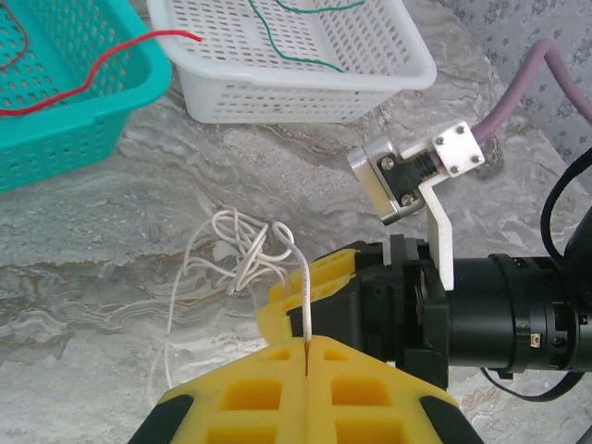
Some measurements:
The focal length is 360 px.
At what distance from the camera does the spot at <161, 290> appear? Report lengths in mm. Reply in plain English. Answer: I'd say 274 mm.
What depth would a depth sensor at the camera report for the spot at <388, 142>? Report lengths in mm. Reply in plain English. Answer: The depth is 161 mm.
What depth would a depth sensor at the camera report for the spot at <439, 314>? Report lengths in mm. Reply in plain English. Answer: Somewhere near 148 mm.
is the spot at <210, 90> closer than 530 mm to the camera Answer: Yes.
Determine whether the spot at <499, 392> or the spot at <43, 422> is closer to the camera. Reply in plain English. Answer: I'd say the spot at <43, 422>.
